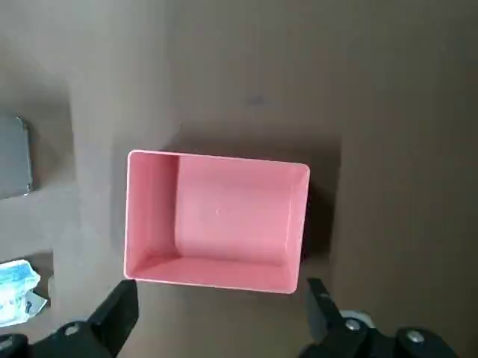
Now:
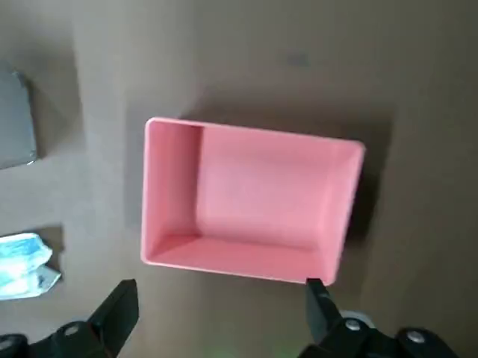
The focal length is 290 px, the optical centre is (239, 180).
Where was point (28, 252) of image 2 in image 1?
[18, 278]
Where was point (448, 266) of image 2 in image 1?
[403, 273]
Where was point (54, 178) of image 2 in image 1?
[47, 208]
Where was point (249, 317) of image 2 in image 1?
[227, 333]
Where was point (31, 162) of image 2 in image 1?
[27, 193]
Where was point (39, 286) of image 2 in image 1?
[27, 312]
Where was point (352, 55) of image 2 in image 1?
[300, 95]
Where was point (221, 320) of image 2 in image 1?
[201, 337]
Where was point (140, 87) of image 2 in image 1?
[125, 126]
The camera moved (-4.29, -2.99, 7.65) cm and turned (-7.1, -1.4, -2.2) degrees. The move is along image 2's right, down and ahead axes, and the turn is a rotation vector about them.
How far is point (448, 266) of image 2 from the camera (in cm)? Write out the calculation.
In image 1: (403, 273)
Lens distortion: small
Without the rotation = (403, 273) rotated by (7.1, 1.4, 2.2) degrees = (404, 242)
Shift in x = 404 - 448 = -44 px
Pixels from centre = 404 - 239 = 165 px
Depth = (focal length * move right - pixels from centre * move ahead) / shift = (290 * (-4.29) - 165 * 7.65) / (-44) = (-1244.1 - 1262.25) / (-44) = -2506.35 / (-44) = 57.0 cm
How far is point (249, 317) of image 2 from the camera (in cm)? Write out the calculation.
In image 1: (227, 333)
Lens distortion: small
Without the rotation = (227, 333) rotated by (7.1, 1.4, 2.2) degrees = (230, 289)
Shift in y = 289 - 317 = -28 px
Pixels from centre = 289 - 180 = 109 px
Depth = (focal length * move down - pixels from centre * move ahead) / shift = (290 * (-2.99) - 109 * 7.65) / (-28) = (-867.1 - 833.85) / (-28) = -1700.95 / (-28) = 60.7 cm
